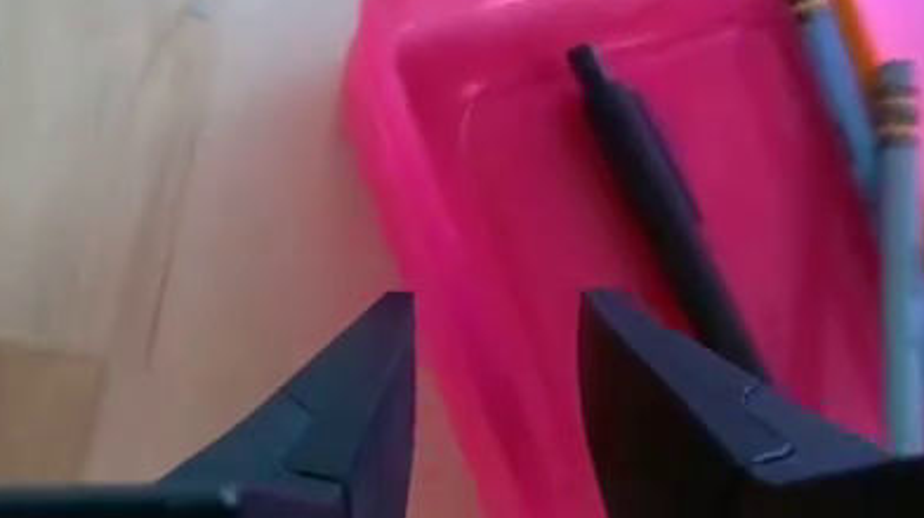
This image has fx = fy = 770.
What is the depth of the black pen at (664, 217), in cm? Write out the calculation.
Physical size ≈ 1.2 cm
Opposite edges: (642, 229), (695, 203)
Size in the image = sqrt((695 - 642)^2 + (229 - 203)^2) = 59 px
Depth = focal length * physical size / size in the image = 770 * 1.2 / 59 = 15.7 cm
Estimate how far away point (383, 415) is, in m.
0.07
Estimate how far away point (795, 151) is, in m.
0.17
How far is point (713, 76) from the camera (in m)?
0.16
